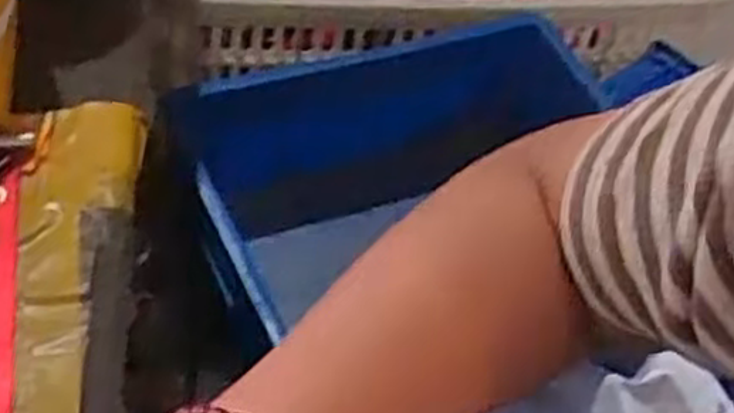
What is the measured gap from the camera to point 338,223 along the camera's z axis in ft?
3.64

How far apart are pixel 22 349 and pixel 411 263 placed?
0.16m

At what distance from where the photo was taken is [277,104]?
1.03m

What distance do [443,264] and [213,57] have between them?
79.5cm

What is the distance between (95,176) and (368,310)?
0.582ft

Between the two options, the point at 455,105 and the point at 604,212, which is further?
the point at 455,105

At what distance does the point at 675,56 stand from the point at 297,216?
45.6 centimetres

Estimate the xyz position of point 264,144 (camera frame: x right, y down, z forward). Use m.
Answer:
(-0.103, -0.062, 1.051)

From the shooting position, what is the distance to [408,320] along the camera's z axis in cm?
38.4

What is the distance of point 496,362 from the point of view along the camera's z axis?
0.40m

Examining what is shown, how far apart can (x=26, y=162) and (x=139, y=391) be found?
0.41 meters

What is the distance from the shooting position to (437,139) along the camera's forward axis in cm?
117.9

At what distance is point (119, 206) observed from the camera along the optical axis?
18.81 inches

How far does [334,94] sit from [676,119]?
28.44 inches

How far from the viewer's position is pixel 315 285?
3.487 feet

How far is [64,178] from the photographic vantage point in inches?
19.04

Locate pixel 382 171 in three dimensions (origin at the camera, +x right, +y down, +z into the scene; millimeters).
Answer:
(16, -38, 1156)

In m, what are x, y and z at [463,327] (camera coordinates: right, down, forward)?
(0.036, 0.046, 0.392)

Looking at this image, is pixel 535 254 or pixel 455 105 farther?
pixel 455 105

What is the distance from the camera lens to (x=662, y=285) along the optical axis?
0.35 metres
